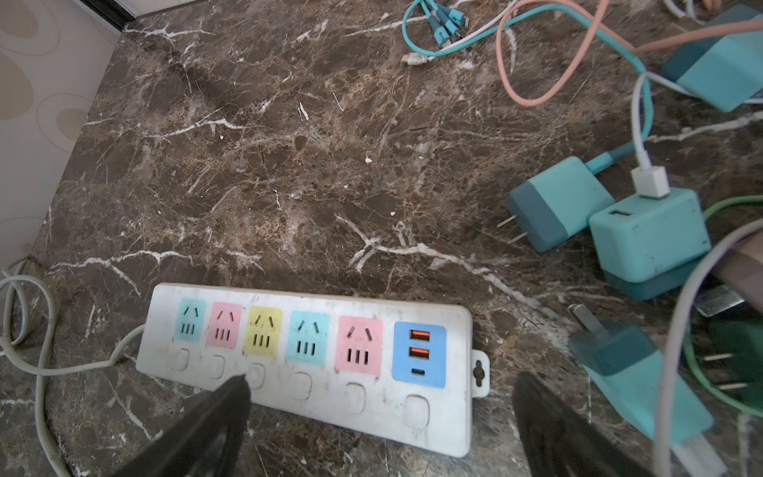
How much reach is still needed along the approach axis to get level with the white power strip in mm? 72 millimeters
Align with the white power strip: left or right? left
